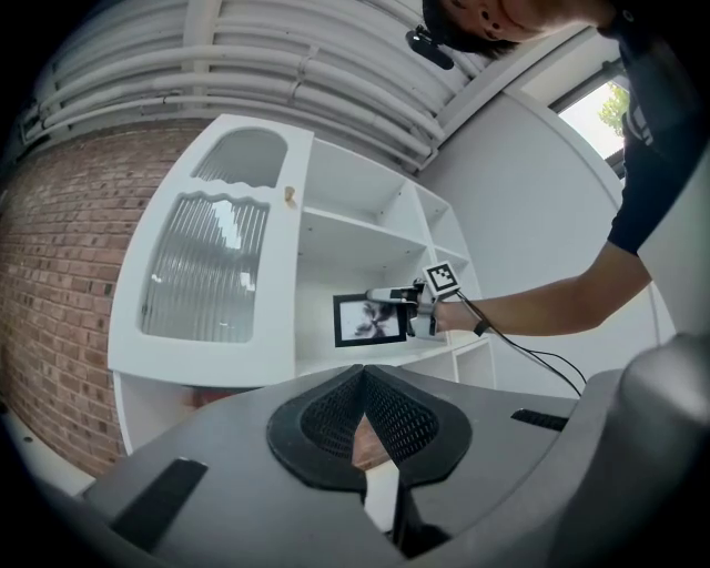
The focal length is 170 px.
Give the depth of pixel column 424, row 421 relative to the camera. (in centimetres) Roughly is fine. About 6 cm.
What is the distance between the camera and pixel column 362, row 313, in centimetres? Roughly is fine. About 35 cm.
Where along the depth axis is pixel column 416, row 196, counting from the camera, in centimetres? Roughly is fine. About 60 cm.
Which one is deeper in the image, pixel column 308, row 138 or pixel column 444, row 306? Pixel column 308, row 138.
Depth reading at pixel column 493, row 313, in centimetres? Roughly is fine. About 26 cm.
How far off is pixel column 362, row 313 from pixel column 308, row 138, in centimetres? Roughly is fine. About 52 cm.
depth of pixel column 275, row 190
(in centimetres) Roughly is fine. About 29 cm.
